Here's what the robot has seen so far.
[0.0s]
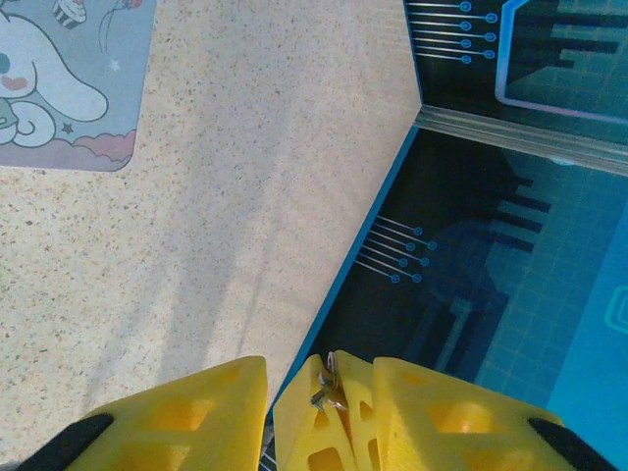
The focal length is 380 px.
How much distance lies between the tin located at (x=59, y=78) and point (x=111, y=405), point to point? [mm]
179 millimeters.
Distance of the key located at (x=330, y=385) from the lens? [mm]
120 millimeters.
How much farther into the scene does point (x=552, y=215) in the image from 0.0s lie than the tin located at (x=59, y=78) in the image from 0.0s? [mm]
535 millimeters.
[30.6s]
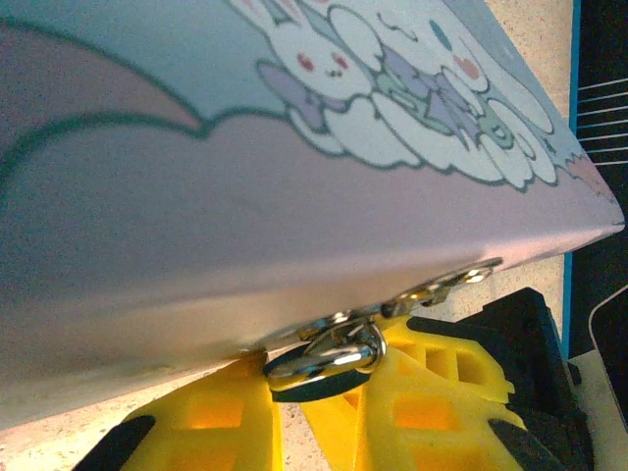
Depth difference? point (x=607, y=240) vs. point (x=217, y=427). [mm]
470 millimeters.
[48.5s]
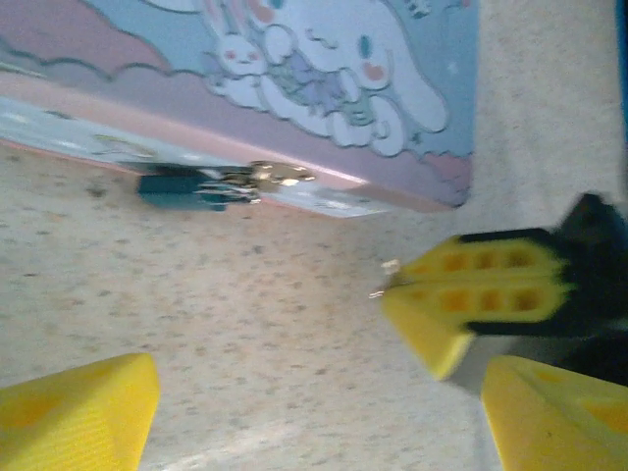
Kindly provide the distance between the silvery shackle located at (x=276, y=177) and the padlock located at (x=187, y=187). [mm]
35 millimeters.
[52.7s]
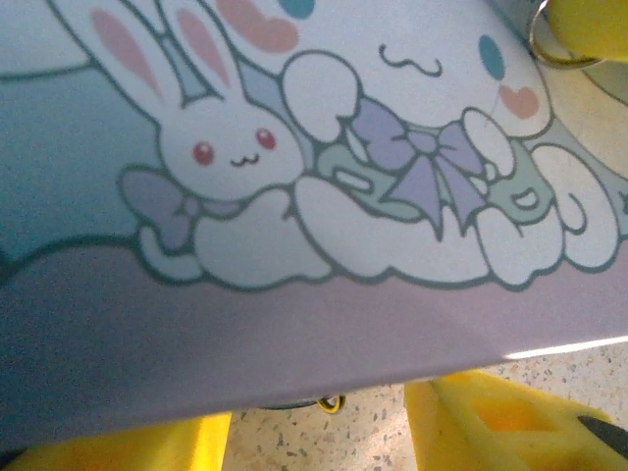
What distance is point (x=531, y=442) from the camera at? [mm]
57 millimeters.
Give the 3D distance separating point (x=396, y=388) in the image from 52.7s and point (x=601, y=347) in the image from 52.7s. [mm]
117 millimeters.
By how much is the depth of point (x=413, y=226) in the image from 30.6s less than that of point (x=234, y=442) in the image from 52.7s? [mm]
40 millimeters.
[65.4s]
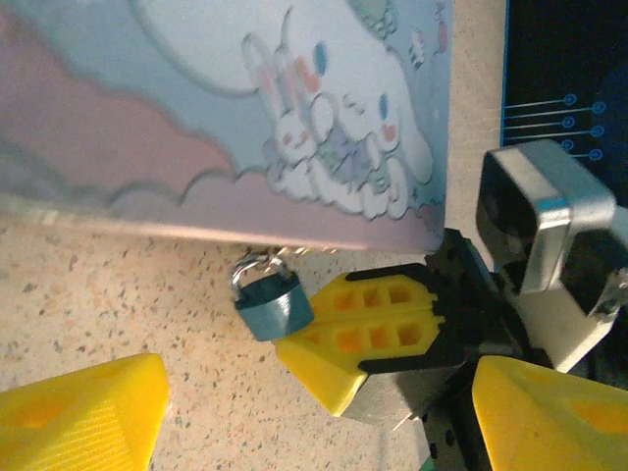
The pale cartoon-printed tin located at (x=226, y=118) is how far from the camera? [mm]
77 millimeters.
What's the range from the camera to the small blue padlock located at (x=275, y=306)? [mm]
132 millimeters.
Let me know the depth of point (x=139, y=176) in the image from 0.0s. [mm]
320 millimeters.
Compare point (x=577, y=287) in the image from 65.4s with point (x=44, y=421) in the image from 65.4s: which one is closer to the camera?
Point (x=44, y=421) in the image from 65.4s.
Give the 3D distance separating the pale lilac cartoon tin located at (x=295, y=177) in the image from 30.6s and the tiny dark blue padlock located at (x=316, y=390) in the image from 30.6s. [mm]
53 millimeters.
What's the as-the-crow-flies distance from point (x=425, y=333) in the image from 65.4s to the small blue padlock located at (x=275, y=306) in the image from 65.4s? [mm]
60 millimeters.
